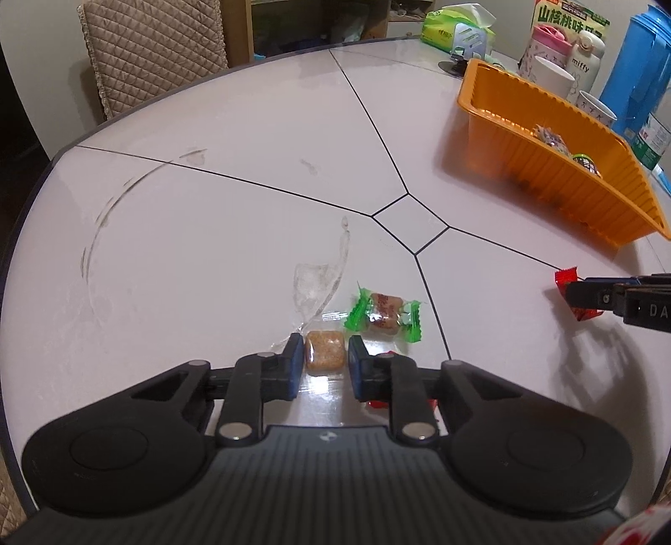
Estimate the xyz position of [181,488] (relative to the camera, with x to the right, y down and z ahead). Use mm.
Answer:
(-26, 39, 40)

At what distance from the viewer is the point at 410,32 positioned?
40.93 inches

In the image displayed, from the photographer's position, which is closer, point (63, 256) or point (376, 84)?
point (63, 256)

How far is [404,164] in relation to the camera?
27.5cm

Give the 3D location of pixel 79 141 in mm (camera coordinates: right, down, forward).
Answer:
(-337, -167, 301)

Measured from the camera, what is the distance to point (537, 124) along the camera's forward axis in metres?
0.32

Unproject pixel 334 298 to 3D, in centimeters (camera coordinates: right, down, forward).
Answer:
(0.4, 2.1, 19.6)

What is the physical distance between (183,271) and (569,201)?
13.88 inches

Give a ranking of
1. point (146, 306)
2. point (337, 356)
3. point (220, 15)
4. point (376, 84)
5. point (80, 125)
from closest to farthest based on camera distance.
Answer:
1. point (337, 356)
2. point (146, 306)
3. point (376, 84)
4. point (220, 15)
5. point (80, 125)

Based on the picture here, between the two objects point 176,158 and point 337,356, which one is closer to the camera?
point 337,356

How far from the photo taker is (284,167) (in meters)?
0.26

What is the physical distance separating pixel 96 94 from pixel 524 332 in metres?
1.36

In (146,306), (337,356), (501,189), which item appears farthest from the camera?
(501,189)

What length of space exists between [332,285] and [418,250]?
0.07 metres

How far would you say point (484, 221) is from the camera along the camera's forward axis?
0.792ft

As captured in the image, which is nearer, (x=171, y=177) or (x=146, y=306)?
(x=146, y=306)

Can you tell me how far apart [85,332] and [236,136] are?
0.755 ft

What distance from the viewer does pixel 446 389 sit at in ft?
0.28

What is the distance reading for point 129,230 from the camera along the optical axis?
0.720 ft

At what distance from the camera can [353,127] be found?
1.004 feet

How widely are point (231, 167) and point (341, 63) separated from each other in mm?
296

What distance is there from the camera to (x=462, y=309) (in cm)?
19.6

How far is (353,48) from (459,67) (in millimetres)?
195
